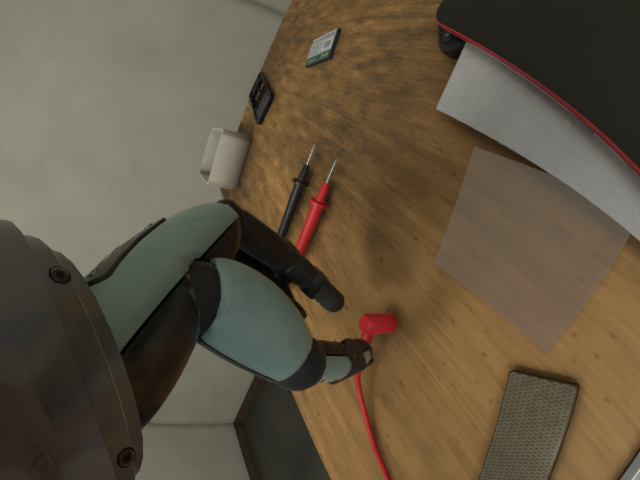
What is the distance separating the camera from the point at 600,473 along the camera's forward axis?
0.062 meters

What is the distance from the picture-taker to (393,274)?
0.171 metres

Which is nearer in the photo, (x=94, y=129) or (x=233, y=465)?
(x=94, y=129)

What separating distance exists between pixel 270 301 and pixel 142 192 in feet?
4.172

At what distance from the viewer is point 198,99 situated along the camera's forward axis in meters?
1.053

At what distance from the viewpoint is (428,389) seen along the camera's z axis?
0.449ft

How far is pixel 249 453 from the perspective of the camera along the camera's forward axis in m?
2.017

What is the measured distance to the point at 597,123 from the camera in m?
0.072

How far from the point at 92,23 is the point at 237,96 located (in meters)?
0.612

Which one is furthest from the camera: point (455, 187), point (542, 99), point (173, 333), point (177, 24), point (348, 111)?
point (177, 24)

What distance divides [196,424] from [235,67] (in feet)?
7.555

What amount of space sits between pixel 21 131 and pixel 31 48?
1.001ft

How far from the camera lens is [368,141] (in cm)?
20.9

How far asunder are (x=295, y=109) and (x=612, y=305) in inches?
12.48

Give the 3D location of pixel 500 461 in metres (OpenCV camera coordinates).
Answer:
(0.069, 0.085, 0.093)

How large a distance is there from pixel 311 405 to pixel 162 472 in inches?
87.16

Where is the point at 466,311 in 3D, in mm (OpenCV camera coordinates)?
(62, 30, 129)

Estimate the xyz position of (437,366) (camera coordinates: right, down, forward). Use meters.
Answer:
(0.053, 0.057, 0.136)

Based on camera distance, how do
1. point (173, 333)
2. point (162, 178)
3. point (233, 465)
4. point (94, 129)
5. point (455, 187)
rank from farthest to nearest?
1. point (233, 465)
2. point (162, 178)
3. point (94, 129)
4. point (455, 187)
5. point (173, 333)

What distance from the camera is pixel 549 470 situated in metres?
0.076

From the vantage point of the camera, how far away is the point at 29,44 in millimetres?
671

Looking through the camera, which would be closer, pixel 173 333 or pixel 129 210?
pixel 173 333

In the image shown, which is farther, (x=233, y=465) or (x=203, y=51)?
(x=233, y=465)
